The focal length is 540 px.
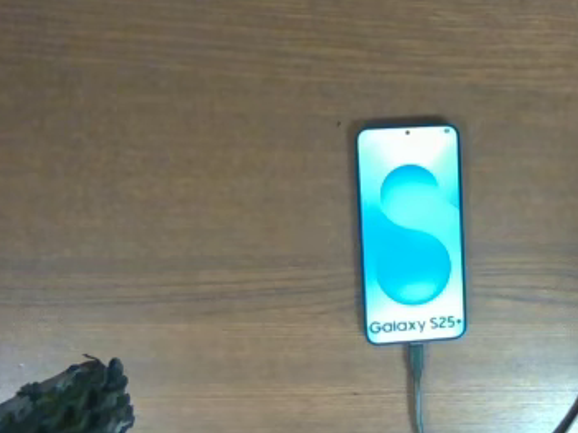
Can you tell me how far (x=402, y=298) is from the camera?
385mm

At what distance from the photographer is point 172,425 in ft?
1.35

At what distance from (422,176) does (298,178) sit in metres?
0.09

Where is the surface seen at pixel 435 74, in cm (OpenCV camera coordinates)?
(10.7, -10.4, 37.9)

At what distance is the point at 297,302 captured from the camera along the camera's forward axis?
39.8 centimetres

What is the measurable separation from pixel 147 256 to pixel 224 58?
0.492 ft

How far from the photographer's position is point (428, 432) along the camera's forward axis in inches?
15.77

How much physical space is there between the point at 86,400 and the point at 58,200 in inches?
13.14

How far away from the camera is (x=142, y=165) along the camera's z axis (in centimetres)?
39.6

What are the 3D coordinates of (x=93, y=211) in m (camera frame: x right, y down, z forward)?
(-0.134, -0.004, 0.401)

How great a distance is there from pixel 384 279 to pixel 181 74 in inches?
8.00

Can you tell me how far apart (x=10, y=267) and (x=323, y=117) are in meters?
0.24

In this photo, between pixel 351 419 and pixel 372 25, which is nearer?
pixel 372 25

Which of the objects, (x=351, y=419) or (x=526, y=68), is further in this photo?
(x=351, y=419)

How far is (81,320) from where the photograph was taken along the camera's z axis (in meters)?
0.41

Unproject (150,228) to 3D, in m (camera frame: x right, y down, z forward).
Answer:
(-0.095, 0.008, 0.399)

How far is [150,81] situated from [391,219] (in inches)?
7.64

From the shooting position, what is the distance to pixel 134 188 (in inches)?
15.67

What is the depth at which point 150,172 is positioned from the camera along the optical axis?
39.6 centimetres

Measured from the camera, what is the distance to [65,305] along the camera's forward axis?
40.7 cm

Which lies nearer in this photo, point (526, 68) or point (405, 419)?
point (526, 68)
